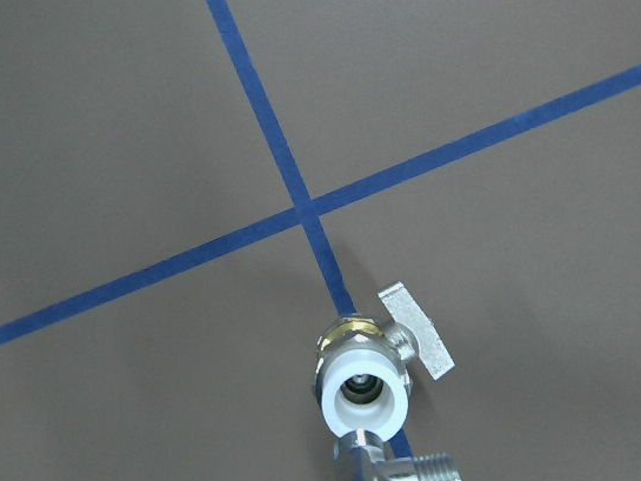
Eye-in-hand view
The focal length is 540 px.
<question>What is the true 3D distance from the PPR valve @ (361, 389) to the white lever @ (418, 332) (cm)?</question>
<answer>Approximately 3.9 centimetres</answer>
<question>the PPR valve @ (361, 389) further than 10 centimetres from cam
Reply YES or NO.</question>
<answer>YES</answer>
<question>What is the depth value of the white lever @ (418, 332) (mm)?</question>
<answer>Approximately 250 millimetres</answer>
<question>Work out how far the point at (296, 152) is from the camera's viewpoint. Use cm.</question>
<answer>Approximately 29.9 centimetres</answer>
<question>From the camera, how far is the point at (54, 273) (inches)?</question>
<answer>Approximately 12.2 inches</answer>
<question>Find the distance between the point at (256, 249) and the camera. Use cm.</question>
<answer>Approximately 30.4 centimetres</answer>
